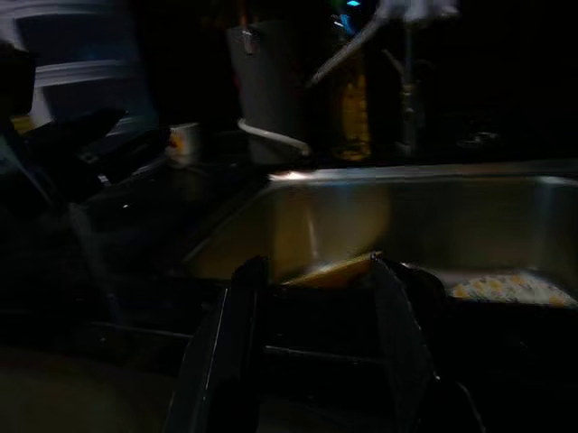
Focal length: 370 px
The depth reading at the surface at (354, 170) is 0.632 m.
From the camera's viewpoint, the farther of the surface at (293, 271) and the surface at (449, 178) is the surface at (293, 271).
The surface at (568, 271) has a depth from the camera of 0.507 m.
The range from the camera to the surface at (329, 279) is 0.520 m.
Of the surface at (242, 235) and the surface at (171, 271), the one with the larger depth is the surface at (242, 235).
